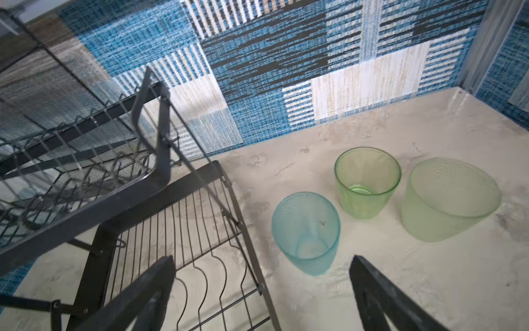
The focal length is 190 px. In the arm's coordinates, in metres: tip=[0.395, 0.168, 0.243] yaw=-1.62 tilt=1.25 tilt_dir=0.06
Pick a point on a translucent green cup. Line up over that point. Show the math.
Translucent green cup: pixel (471, 199)
Where the gripper would land: (310, 322)
Offset right in the picture ≈ 0.219 m
Offset up in the picture ≈ 0.096 m
Picture right, in the arm's axes = (cos(yaw), sin(yaw)) = (cos(-1.62), sin(-1.62)) = (-0.049, -0.999)
Picture up, in the arm's axes = (-sin(yaw), cos(yaw)) = (0.999, -0.049)
Move = offset right * picture right + offset up * picture up = 0.219 * (-0.049, -0.999) + 0.096 * (0.999, -0.049) = (0.085, -0.223) m
Goal = tip + move = (0.395, 0.168) + (0.085, -0.223) = (0.480, -0.055) m
Distance to move = sqrt(0.085^2 + (-0.223)^2) = 0.239 m
Already lined up (within 0.02 m)? 0.239 >= 0.02, so no
